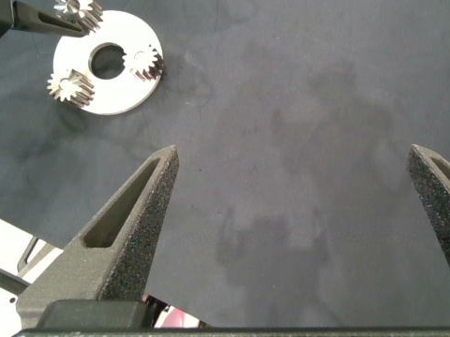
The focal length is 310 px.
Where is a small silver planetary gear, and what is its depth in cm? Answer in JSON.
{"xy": [71, 88], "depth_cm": 35.0}
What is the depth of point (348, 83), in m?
0.387
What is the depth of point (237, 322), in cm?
35.2
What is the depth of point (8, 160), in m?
0.377
